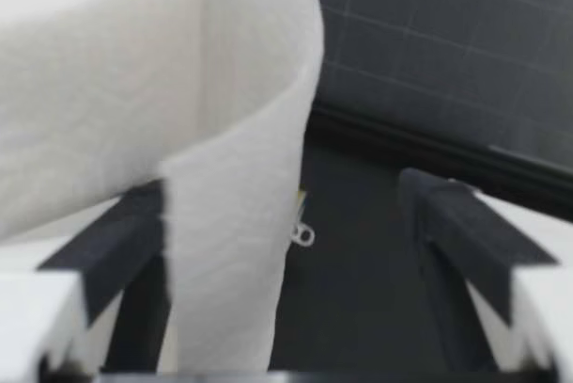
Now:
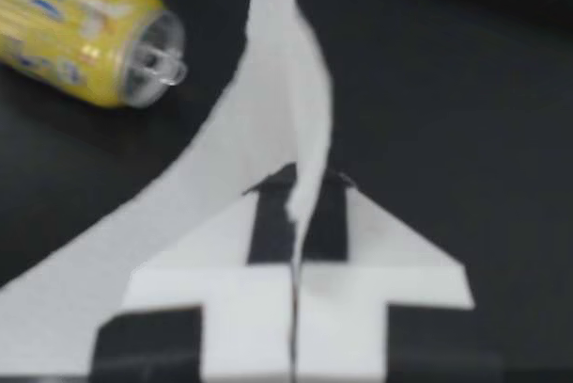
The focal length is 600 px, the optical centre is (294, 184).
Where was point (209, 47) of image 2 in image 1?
[312, 213]
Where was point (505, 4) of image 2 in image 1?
[506, 183]
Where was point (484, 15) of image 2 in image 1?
[494, 190]
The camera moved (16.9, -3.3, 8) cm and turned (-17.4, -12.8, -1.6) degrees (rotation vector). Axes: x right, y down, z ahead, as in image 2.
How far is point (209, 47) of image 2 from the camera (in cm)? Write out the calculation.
Same point in image 1: (312, 213)
Lens distortion: small
Without the rotation = (312, 213) rotated by (17.4, 12.8, 1.6) degrees = (455, 27)
Shift in x = 455 - 209 = 246 px
Pixels from centre = 455 - 294 = 161 px
Depth = (focal length * move right - pixels from centre * move ahead) / shift = (600 * 16.9 - 161 * 8) / 246 = (10140 - 1288) / 246 = 8852 / 246 = 36.0 cm
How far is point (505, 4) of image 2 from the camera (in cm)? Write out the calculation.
Same point in image 1: (506, 183)
Lens distortion: small
Without the rotation = (506, 183) rotated by (17.4, 12.8, 1.6) degrees = (692, -8)
Shift in x = 692 - 505 = 187 px
Pixels from centre = 692 - 294 = 398 px
Depth = (focal length * move right - pixels from centre * move ahead) / shift = (600 * 16.9 - 398 * 8) / 187 = (10140 - 3184) / 187 = 6956 / 187 = 37.2 cm
